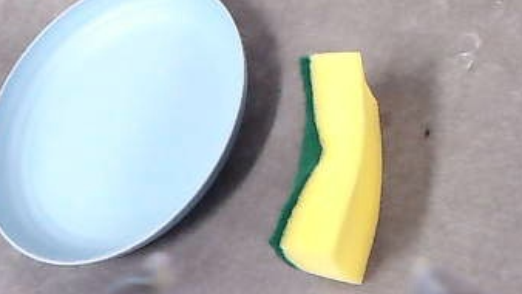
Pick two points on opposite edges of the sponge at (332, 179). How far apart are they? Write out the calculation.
True span ≈ 10.7 cm
Edges: (316, 273), (354, 52)
Span in pixels = √((354 − 316)² + (273 − 52)²) = 224 px
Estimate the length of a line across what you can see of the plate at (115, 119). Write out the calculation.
True span ≈ 19.5 cm
Edges: (2, 234), (226, 10)
Span in pixels = √((226 − 2)² + (234 − 10)²) = 317 px
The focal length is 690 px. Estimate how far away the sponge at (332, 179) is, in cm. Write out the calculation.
Depth = focal length × true span / span in pixels = 690 × 10.7 / 224 = 33.0 cm
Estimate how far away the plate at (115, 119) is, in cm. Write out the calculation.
Depth = focal length × true span / span in pixels = 690 × 19.5 / 317 = 42.4 cm
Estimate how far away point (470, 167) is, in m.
0.355
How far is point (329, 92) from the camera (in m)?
0.330
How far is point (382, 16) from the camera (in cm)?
41.4
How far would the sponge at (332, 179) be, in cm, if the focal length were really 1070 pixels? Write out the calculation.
Depth = focal length × true span / span in pixels = 1070 × 10.7 / 224 = 51.1 cm
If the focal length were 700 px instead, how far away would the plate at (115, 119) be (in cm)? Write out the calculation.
Depth = focal length × true span / span in pixels = 700 × 19.5 / 317 = 43.1 cm
